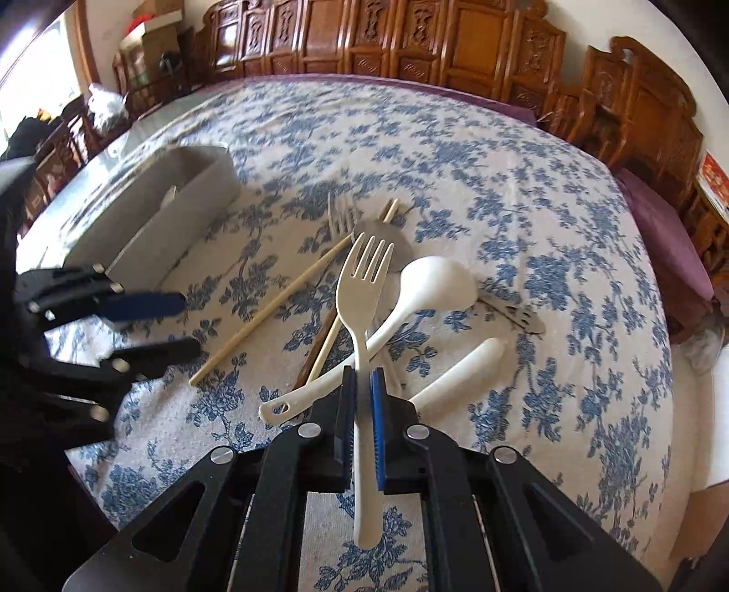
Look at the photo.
At what distance from the camera does the spot at <513, 224> appear?
A. 148 mm
B. 91 mm
C. 56 mm
D. 242 mm
D
Not the pixel distance, the real one: how far is the spot at <194, 119> from the spot at <125, 345>?
A. 288 mm
B. 567 mm
B
Need depth of the spot at <194, 119> from the camera.
A. 823 mm
B. 448 mm
B
The spot at <282, 368> or the spot at <410, 130>: which one is nearer the camera?
A. the spot at <410, 130>
B. the spot at <282, 368>
B
What's the camera depth reading for the spot at <125, 345>?
A. 66 mm
B. 174 mm
C. 282 mm
D. 108 mm
B
Report the depth value at the spot at <274, 379>.
A. 98 mm
B. 282 mm
C. 58 mm
D. 167 mm
D
How much distance separates the camera from the spot at <412, 495>?
A. 280 mm
B. 131 mm
C. 191 mm
B
